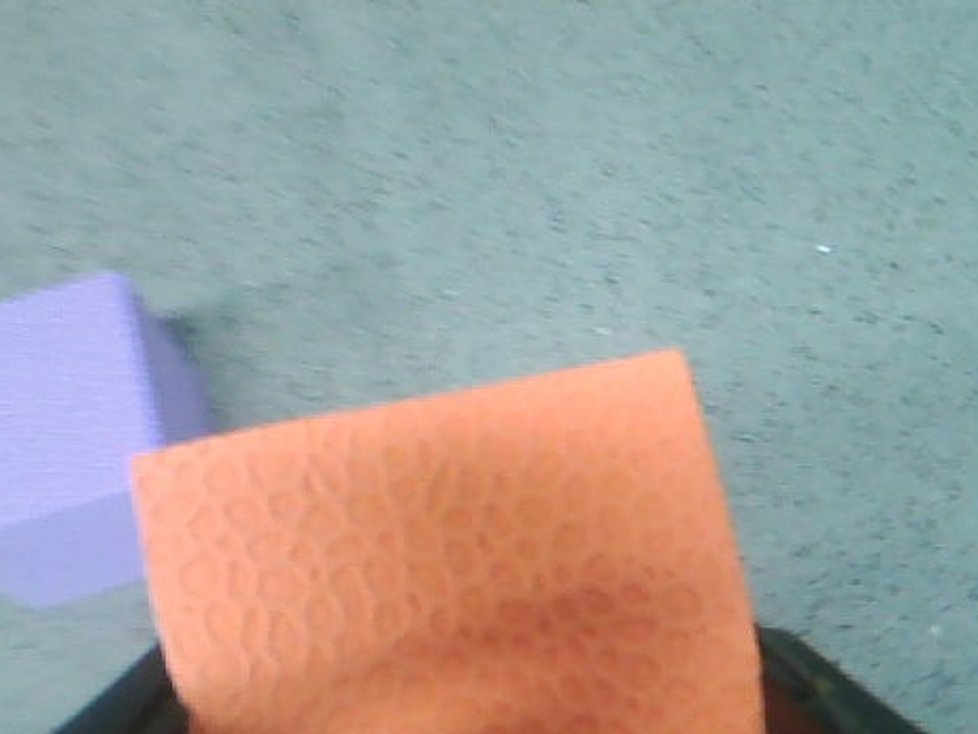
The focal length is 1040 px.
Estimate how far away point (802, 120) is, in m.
0.34
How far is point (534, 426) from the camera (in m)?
0.10
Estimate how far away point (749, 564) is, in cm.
28.5
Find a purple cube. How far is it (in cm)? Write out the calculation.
Pixel: (35, 392)
Edges: (11, 301), (94, 591)
Span in the image = √((94 − 11)² + (591 − 301)²) = 302 px
True span ≈ 8.1 cm
Distance from the camera = focal length × true span / span in the image = 1040 × 8.1 / 302 = 27.9 cm
